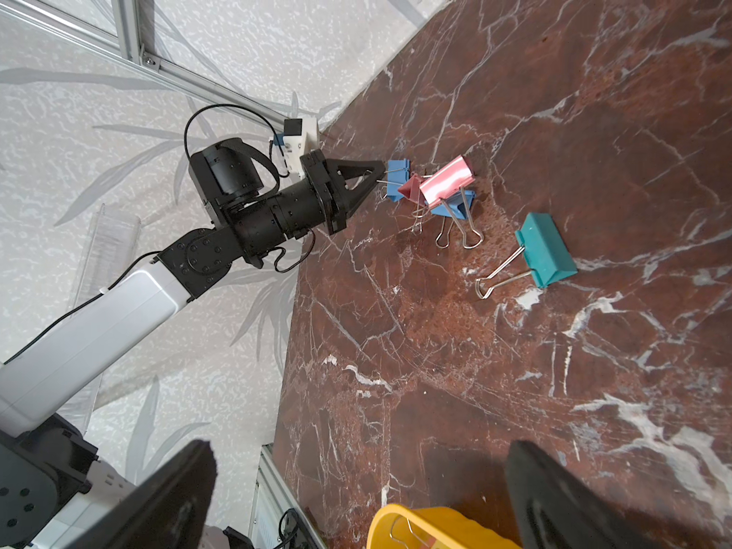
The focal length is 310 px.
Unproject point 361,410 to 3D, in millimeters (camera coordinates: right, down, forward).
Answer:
(-7, 173, 420)

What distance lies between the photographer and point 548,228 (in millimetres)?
242

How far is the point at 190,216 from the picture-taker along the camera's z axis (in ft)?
2.181

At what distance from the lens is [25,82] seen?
53.1 centimetres

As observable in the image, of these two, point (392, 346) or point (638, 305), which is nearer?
point (638, 305)

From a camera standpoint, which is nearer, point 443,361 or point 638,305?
point 638,305

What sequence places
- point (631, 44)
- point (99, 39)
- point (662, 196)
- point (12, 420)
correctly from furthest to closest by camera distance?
point (99, 39)
point (12, 420)
point (631, 44)
point (662, 196)

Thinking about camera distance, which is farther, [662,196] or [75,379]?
[75,379]

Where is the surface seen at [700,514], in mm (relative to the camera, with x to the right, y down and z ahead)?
(171, 115, 162)

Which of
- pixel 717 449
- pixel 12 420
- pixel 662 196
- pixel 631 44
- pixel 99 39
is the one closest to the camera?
pixel 717 449

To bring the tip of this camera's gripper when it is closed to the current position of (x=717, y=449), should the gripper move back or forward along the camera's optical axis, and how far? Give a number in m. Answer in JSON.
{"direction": "forward", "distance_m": 0.066}

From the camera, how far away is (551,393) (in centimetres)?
22.9

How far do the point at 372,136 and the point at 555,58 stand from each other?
0.301 metres

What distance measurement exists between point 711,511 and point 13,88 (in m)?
0.965

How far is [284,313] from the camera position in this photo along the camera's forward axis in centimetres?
76.3

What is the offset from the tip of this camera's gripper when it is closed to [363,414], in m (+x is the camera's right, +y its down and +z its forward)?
(-0.003, 0.125, 0.321)

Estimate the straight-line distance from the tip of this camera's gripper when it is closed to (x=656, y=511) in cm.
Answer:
19.5

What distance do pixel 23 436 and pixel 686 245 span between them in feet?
1.649

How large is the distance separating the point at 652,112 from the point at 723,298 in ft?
0.387

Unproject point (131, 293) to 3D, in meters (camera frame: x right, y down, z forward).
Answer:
(-0.230, 0.018, 0.295)

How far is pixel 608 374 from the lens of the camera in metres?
0.203

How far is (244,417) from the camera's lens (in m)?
0.708

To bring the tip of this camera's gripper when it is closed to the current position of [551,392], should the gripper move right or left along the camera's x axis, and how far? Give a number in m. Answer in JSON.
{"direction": "right", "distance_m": 0.137}

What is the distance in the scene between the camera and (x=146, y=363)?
61.3cm

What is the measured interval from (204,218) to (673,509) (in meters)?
0.768

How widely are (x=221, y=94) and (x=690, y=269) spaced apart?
804 millimetres

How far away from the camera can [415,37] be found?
46.4 centimetres
